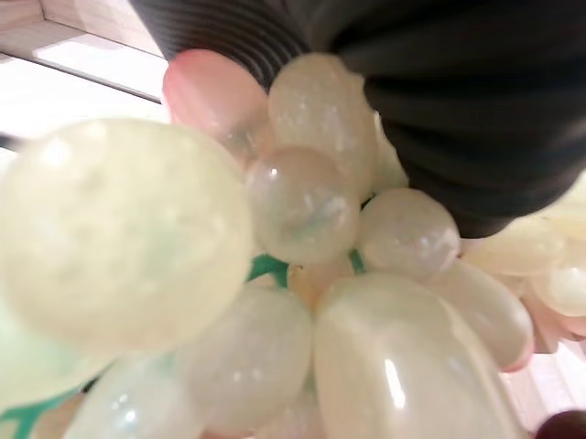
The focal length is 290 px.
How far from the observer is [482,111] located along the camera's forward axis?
48 millimetres

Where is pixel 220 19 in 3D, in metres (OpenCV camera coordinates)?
(-0.017, -0.048, 0.064)

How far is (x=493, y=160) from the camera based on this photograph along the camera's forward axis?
0.189 feet

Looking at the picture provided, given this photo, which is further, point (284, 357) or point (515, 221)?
point (515, 221)

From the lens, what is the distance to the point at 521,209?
0.223 ft

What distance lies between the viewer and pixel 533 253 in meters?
0.10

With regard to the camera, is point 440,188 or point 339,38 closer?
point 339,38

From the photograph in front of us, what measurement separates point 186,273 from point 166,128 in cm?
3.2

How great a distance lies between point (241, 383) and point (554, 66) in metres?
0.07

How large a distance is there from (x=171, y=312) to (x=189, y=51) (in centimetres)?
6.3

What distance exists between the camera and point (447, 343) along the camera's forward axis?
0.06 meters

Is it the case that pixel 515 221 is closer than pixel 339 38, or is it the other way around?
pixel 339 38

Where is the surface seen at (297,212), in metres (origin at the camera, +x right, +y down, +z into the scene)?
(0.000, -0.006, 0.067)

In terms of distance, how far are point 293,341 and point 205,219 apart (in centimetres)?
3.3

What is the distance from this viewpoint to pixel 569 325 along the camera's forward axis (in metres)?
0.11

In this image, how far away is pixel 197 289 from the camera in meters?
0.06

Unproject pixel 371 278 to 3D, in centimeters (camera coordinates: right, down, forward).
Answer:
(1.7, 1.0, 6.8)

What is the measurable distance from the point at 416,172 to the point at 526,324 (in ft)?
0.17

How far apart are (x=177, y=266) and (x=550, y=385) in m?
0.10

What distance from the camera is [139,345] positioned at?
5.9 centimetres

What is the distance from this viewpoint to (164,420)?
0.190ft
